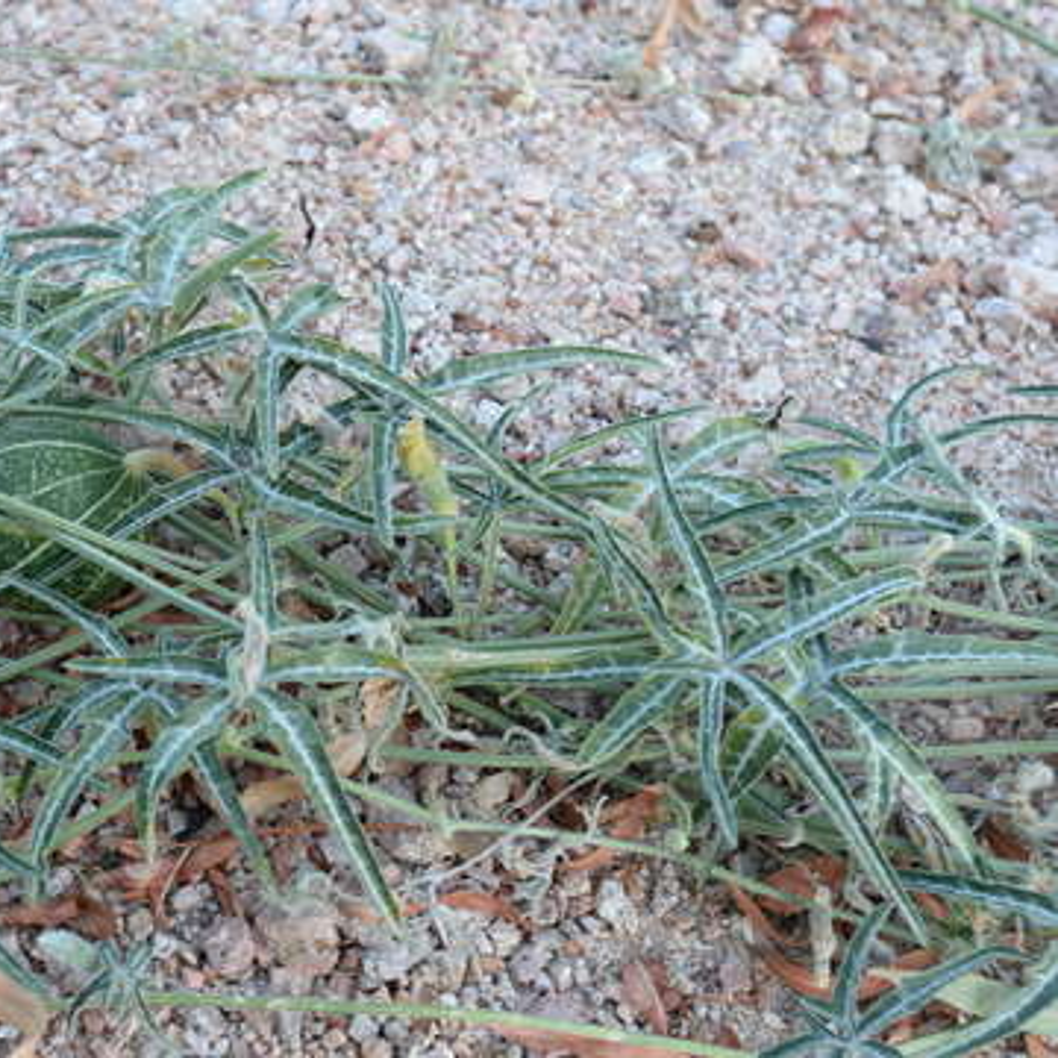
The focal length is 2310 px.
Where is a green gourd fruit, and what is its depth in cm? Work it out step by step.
Location: (54, 489)
Edge pixels: (22, 601), (72, 421)
Apparent size = sqrt((72 - 22)**2 + (601 - 421)**2) = 187 px
Actual size ~ 7.5 cm
Distance from the camera = focal length * actual size / apparent size = 2310 * 7.5 / 187 = 92.6 cm
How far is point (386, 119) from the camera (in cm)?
117.1
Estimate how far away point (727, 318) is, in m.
1.091
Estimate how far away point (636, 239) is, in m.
1.124
